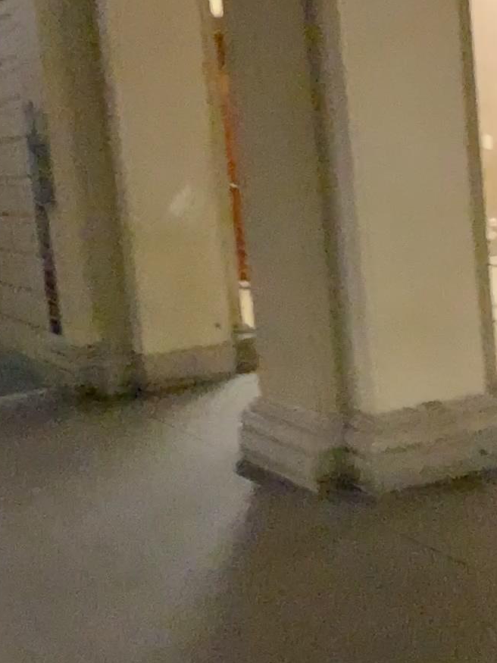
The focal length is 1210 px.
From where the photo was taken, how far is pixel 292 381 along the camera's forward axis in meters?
4.99

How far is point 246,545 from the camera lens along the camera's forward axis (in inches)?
169

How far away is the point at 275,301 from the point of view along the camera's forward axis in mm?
4986

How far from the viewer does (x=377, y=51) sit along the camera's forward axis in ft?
15.4

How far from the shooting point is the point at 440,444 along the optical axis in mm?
4842

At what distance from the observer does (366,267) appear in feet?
15.7

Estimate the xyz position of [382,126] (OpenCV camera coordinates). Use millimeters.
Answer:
(528, -808, 4743)

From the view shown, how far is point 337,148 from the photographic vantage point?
4706 millimetres

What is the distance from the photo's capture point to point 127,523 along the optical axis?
4673 mm

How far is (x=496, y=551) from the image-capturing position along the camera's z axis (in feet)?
13.1
